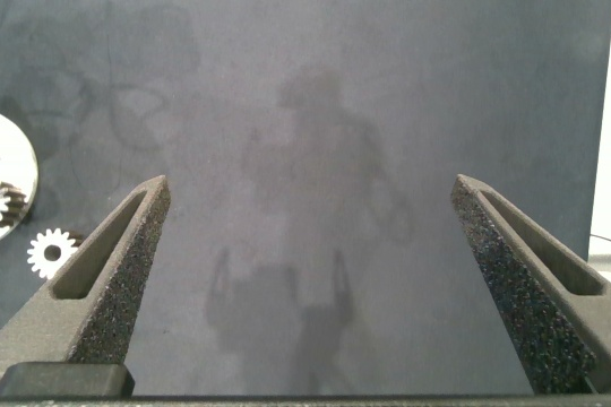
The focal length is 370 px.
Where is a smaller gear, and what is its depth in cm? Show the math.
Pixel: (53, 244)
Endpoints: (33, 270), (66, 232)
Span in pixels = sqrt((66 - 33)**2 + (270 - 232)**2) = 50 px
Physical span ~ 4.1 cm
Depth = focal length * physical span / span in pixels = 370 * 4.1 / 50 = 30.3 cm
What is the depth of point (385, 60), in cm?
37.5
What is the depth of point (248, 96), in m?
0.364
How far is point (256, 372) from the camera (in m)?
0.328
